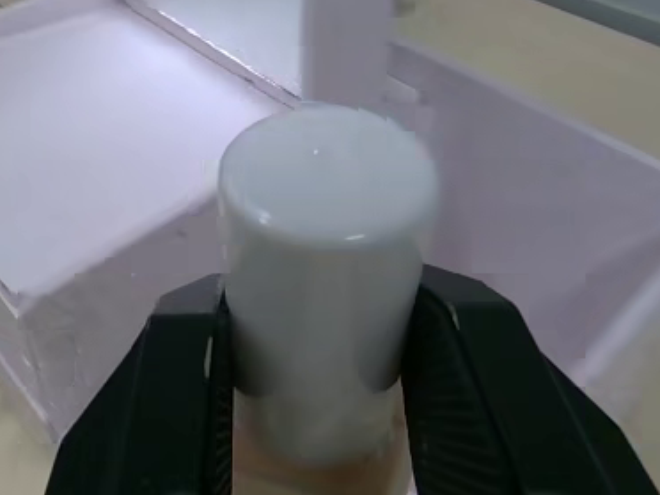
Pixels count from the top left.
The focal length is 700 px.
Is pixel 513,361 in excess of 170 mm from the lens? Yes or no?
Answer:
no
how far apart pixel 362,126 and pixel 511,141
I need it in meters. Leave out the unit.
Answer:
0.192
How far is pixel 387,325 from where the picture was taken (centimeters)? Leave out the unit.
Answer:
8.4
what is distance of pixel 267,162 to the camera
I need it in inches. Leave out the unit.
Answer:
3.2
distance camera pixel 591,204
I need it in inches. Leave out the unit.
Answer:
10.1
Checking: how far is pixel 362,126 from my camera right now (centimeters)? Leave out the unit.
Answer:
8.9
